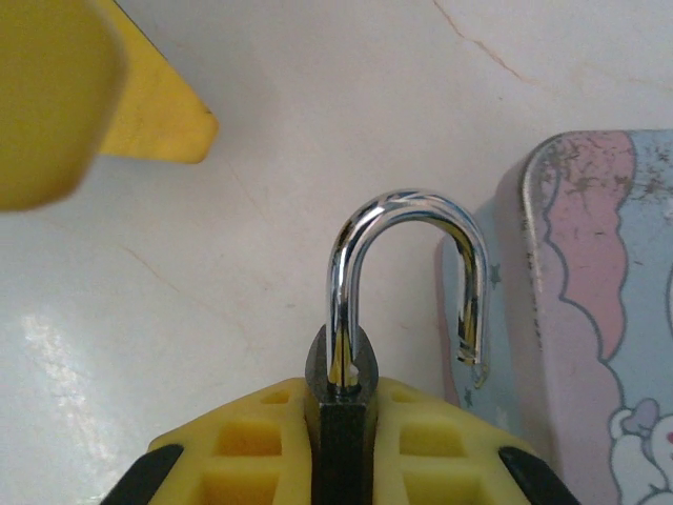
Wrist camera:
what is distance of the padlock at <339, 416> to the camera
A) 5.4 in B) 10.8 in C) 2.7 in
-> C
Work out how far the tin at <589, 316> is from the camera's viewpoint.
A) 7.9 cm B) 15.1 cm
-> A
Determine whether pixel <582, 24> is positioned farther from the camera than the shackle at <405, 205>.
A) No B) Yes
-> B
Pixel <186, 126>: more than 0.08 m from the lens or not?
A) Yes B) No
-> A
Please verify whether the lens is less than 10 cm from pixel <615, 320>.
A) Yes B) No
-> A
